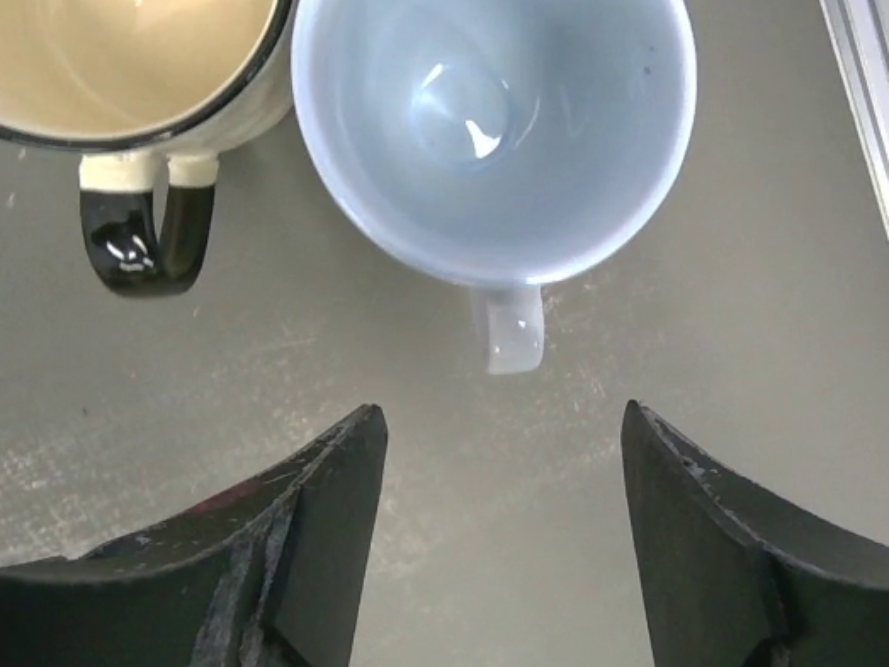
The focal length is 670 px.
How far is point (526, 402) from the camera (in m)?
0.257
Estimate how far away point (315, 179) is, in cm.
22.5
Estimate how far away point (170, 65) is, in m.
0.206
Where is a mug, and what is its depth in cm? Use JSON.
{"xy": [495, 68], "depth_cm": 22.1}
